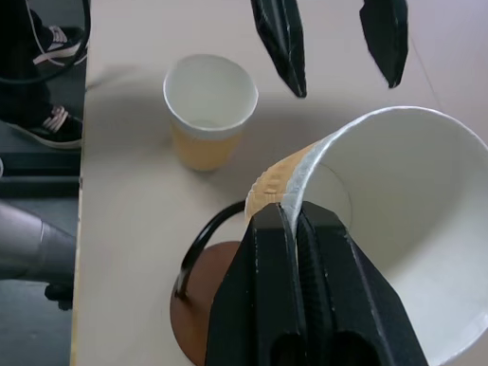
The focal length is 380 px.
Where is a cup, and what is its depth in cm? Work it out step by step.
Position in the image: (209, 92)
Opposite edges: (179, 156), (226, 58)
Span in the image = sqrt((226 - 179)**2 + (156 - 58)**2) = 109 px
Physical span ~ 9.6 cm
Depth = focal length * physical span / span in the image = 380 * 9.6 / 109 = 33.5 cm
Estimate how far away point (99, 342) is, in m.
0.283
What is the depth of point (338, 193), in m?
0.161
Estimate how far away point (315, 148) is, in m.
0.097
